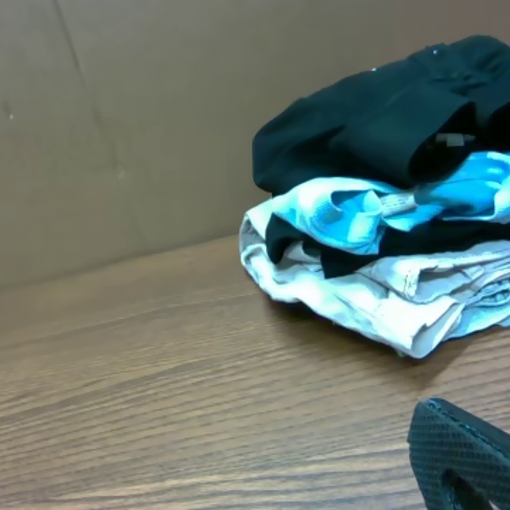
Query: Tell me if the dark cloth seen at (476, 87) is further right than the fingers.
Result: Yes.
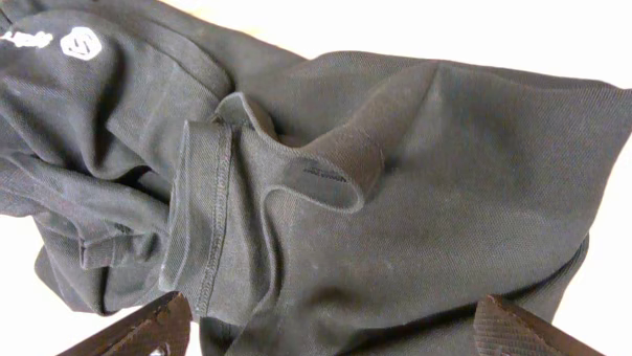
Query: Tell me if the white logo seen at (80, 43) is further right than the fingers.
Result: No.
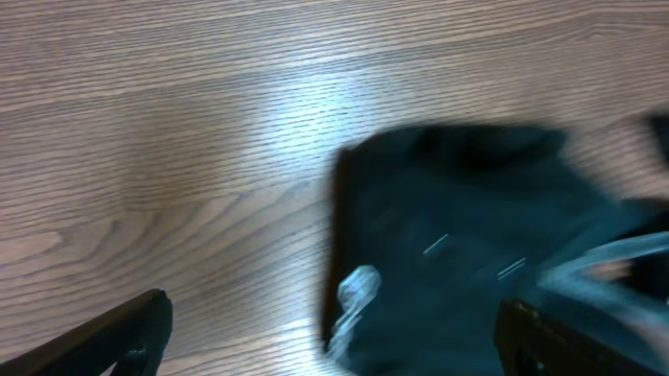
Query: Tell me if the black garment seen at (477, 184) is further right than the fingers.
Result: Yes.
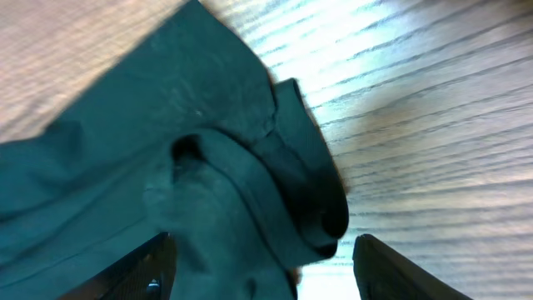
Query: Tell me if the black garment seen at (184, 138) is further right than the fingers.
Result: No.
